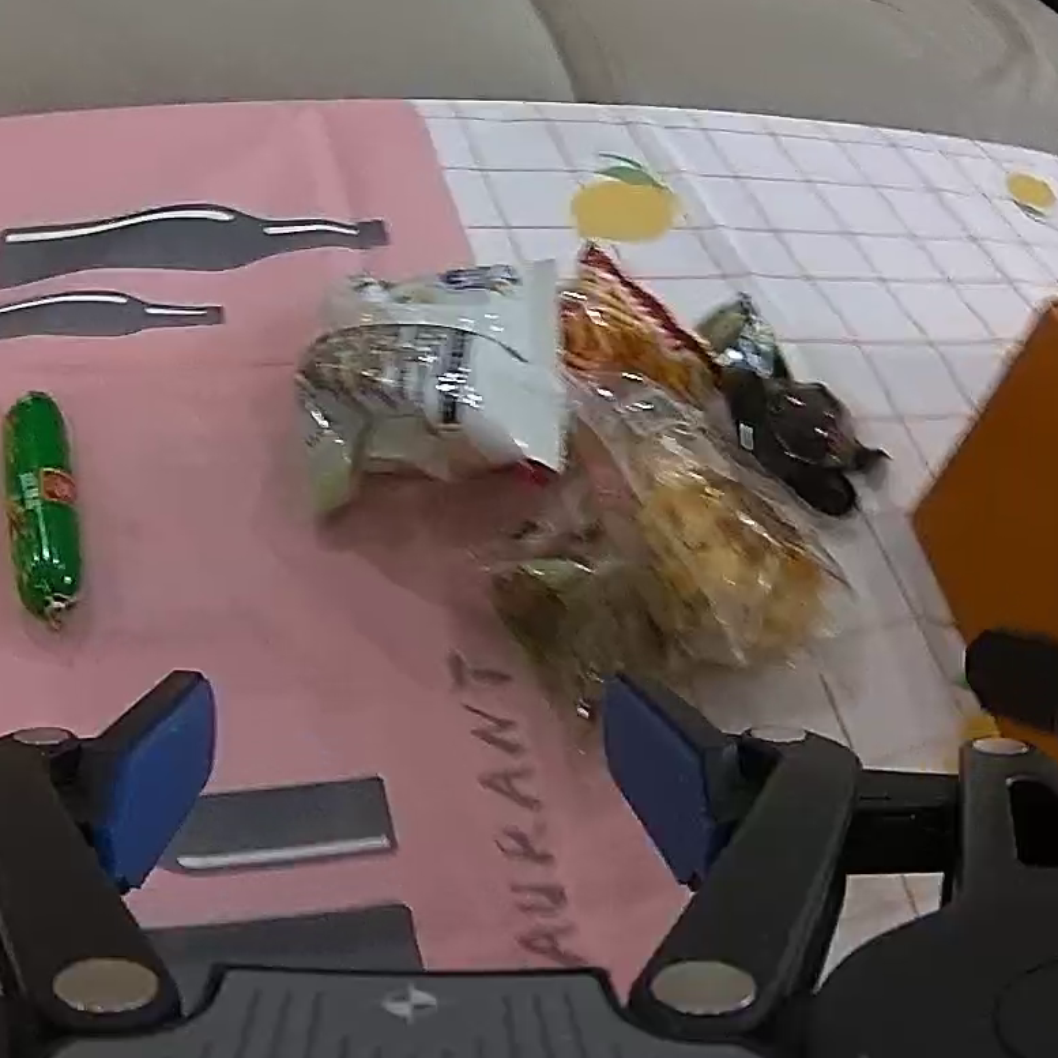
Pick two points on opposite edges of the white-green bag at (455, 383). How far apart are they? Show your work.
Physical size ≈ 8.6 cm
Edge pixels: (299, 401), (565, 371)
Apparent size = √((565 − 299)² + (401 − 371)²) = 268 px
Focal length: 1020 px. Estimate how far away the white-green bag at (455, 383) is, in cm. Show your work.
Depth = focal length × physical size ÷ apparent size = 1020 × 8.6 ÷ 268 = 32.7 cm
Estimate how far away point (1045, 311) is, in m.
0.29
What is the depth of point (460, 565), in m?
0.34
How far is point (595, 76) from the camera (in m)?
0.63
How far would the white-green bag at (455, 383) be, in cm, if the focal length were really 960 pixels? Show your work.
Depth = focal length × physical size ÷ apparent size = 960 × 8.6 ÷ 268 = 30.8 cm
